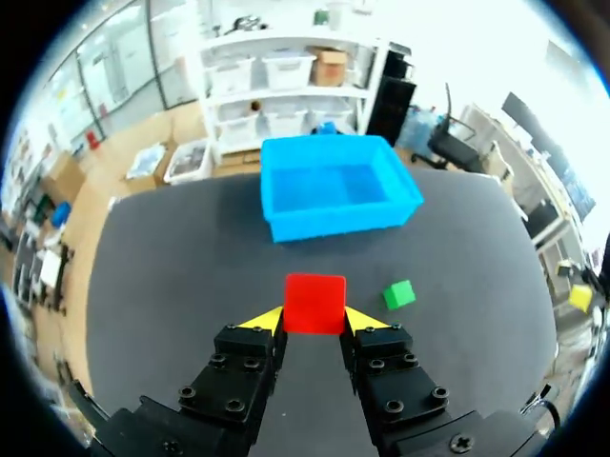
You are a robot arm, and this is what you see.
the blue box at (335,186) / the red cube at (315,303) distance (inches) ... 11
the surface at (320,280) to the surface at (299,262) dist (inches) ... 7
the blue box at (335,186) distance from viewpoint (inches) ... 14
